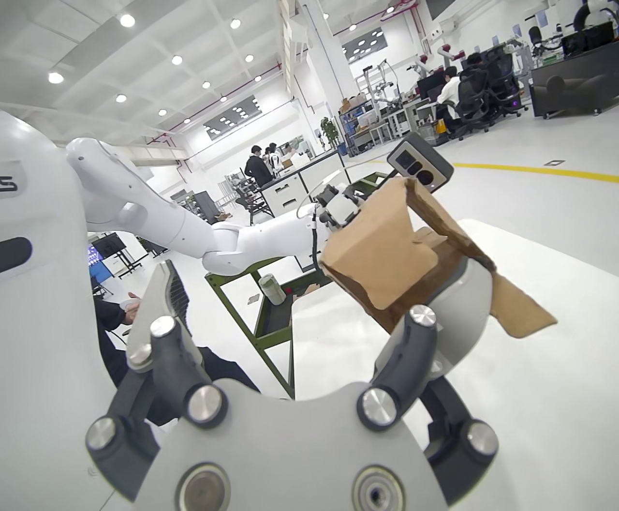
Pixel [128, 436] and pixel [491, 119]: which of them is farther from the lens? Reply in plain English.
=> Pixel [491, 119] is farther.
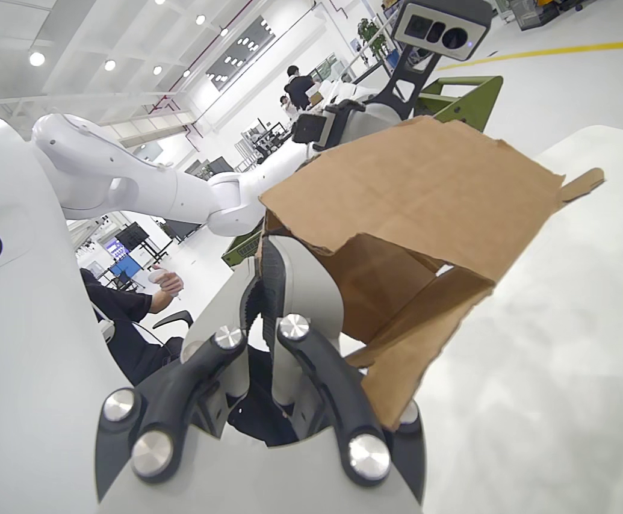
The carton @ [409, 191] and pixel [271, 43]: which of them is farther from the lens? Reply in plain English.
=> Pixel [271, 43] is farther.
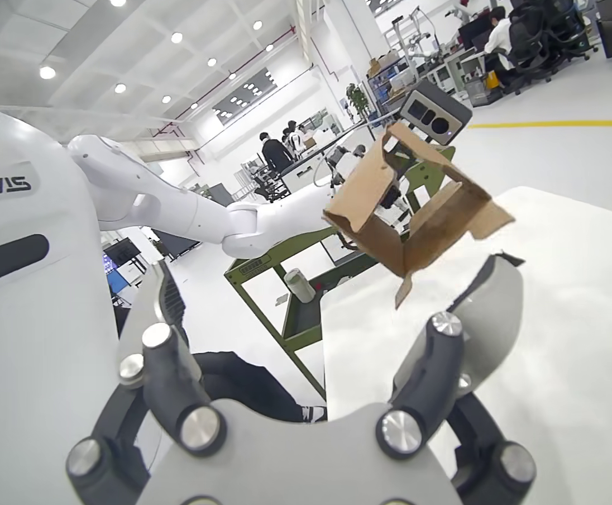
Pixel [296, 345] and the bench @ [578, 308]: which of them is farther from the lens? Reply in plain English.
=> Pixel [296, 345] is farther.
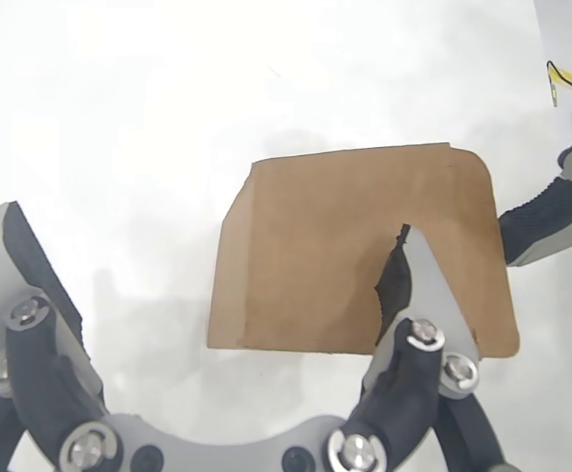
The carton @ [320, 233] and pixel [143, 209]: which of them is farther from the lens? Reply in plain English.
=> Pixel [143, 209] is farther.
